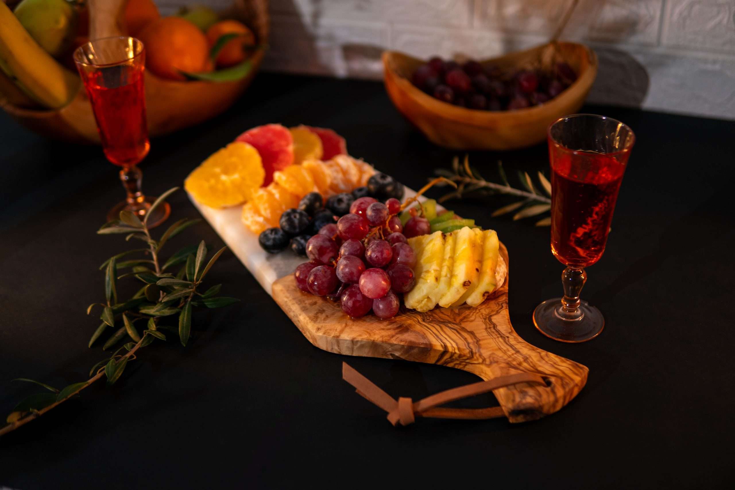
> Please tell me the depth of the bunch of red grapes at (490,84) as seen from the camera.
About 851 mm
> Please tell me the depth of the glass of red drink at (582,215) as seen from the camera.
About 619 mm
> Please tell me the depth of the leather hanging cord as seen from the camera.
About 590 mm
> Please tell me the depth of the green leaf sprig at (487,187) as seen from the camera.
About 819 mm
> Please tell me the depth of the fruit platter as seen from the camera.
About 656 mm
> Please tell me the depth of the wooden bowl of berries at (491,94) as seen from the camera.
About 850 mm
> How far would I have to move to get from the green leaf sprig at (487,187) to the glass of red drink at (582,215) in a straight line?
About 205 mm
